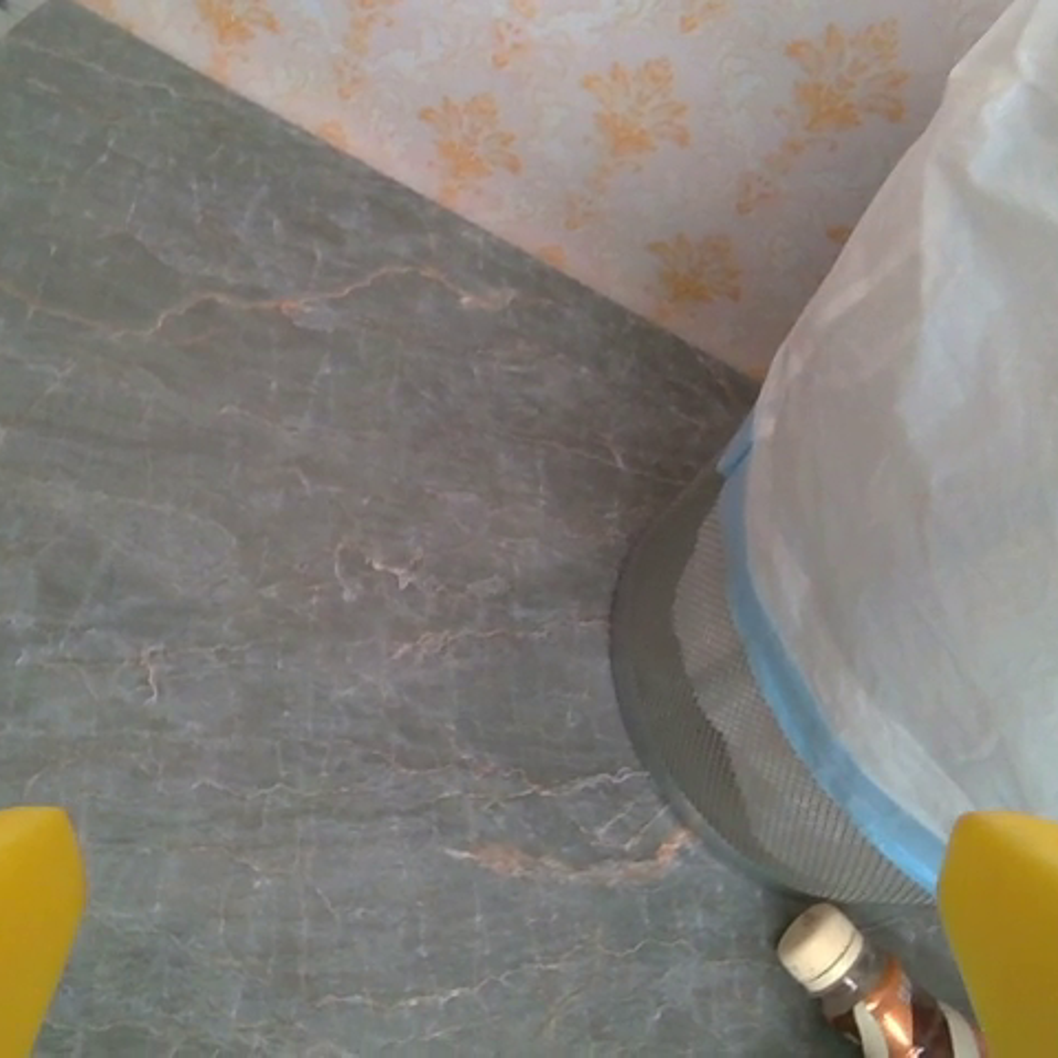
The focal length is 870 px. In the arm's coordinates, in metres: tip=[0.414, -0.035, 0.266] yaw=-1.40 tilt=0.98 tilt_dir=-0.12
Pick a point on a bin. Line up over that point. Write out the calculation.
Bin: at (730, 728)
Spot straight below the gripper: (240, 936)
Gap right in the picture ≈ 0.160 m
Gap up in the picture ≈ 0.069 m
Picture right, in the arm's axes = (cos(yaw), sin(yaw)) = (cos(-1.40), sin(-1.40)) = (0.170, -0.985)
Picture up, in the arm's axes = (-sin(yaw), cos(yaw)) = (0.985, 0.170)
Move = gap right × picture right + gap up × picture up = 0.160 × (0.170, -0.985) + 0.069 × (0.985, 0.170) = (0.095, -0.146) m
New position = tip + move = (0.414, -0.035) + (0.095, -0.146) = (0.509, -0.181) m
Length of the move = √(0.095² + (-0.146)²) = 0.174 m
Already lined up (within 0.02 m)? 0.174 ≥ 0.02, so no
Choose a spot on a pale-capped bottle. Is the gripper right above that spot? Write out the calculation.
Pale-capped bottle: at (836, 959)
Spot straight below the gripper: (240, 936)
Gap right in the picture ≈ 0.227 m
Gap up in the picture ≈ -0.009 m
Picture right, in the arm's axes = (cos(yaw), sin(yaw)) = (cos(-1.40), sin(-1.40)) = (0.170, -0.985)
Picture up, in the arm's axes = (-sin(yaw), cos(yaw)) = (0.985, 0.170)
Move = gap right × picture right + gap up × picture up = 0.227 × (0.170, -0.985) + (-0.009) × (0.985, 0.170) = (0.030, -0.225) m
New position = tip + move = (0.414, -0.035) + (0.030, -0.225) = (0.444, -0.260) m
Length of the move = √(0.030² + (-0.225)²) = 0.227 m
Lined up (within 0.02 m)? 0.227 ≥ 0.02, so no
